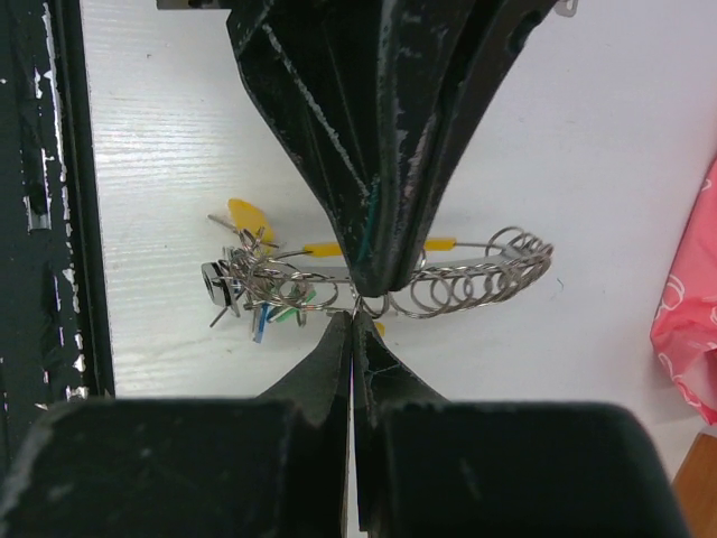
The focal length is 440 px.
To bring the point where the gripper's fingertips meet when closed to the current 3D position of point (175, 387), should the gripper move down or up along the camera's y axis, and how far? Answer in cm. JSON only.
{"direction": "down", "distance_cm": 5.2}

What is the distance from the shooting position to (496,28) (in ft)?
0.276

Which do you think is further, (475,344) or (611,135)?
(611,135)

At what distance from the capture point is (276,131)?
126 millimetres

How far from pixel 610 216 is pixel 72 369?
0.380 meters

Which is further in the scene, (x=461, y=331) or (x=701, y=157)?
(x=701, y=157)

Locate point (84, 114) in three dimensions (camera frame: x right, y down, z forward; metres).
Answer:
(-0.152, -0.086, 0.241)

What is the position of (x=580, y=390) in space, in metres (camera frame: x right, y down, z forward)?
(0.170, 0.092, 0.332)

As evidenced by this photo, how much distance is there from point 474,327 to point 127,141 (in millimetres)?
249

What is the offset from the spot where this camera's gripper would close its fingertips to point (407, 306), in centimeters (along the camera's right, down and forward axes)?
(3.4, 0.7, 14.3)

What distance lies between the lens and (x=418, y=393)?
0.080m

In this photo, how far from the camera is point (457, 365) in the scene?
0.996 feet

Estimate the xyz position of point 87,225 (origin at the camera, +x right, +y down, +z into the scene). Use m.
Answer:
(-0.151, -0.025, 0.242)

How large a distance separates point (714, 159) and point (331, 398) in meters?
0.433

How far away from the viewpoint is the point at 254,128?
0.871 feet

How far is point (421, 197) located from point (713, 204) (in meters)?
0.363

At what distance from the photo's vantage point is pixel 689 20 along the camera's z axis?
0.357m

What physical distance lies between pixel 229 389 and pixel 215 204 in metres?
0.111

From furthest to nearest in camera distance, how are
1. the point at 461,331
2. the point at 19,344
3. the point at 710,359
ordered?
the point at 710,359
the point at 461,331
the point at 19,344

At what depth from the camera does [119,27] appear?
0.245 m

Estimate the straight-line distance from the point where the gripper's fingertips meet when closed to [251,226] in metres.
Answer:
0.130

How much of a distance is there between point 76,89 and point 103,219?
0.073 metres

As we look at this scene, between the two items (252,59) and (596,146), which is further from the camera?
(596,146)

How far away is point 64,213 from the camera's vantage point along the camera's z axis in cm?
23.8

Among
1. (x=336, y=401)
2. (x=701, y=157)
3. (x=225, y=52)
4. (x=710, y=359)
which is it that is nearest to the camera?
(x=336, y=401)

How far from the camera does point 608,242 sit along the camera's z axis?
0.338 meters

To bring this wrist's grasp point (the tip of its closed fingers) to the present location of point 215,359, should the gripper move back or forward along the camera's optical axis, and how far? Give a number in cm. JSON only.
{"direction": "forward", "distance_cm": 11.1}
